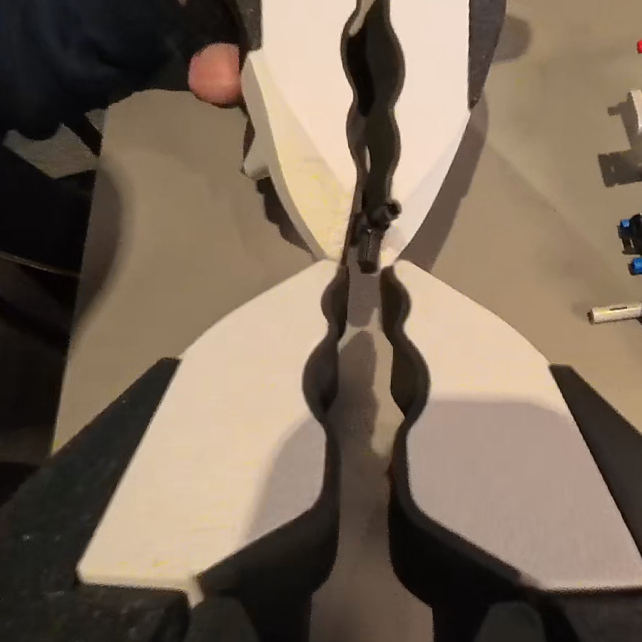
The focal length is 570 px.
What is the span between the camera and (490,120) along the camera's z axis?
23.3cm

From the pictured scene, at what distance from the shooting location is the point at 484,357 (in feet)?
0.313

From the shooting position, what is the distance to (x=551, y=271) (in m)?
0.195

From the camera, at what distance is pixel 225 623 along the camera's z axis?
0.199 ft

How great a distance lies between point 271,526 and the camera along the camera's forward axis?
70 mm

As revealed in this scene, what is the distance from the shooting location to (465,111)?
0.525 feet

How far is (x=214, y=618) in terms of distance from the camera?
6.1 cm
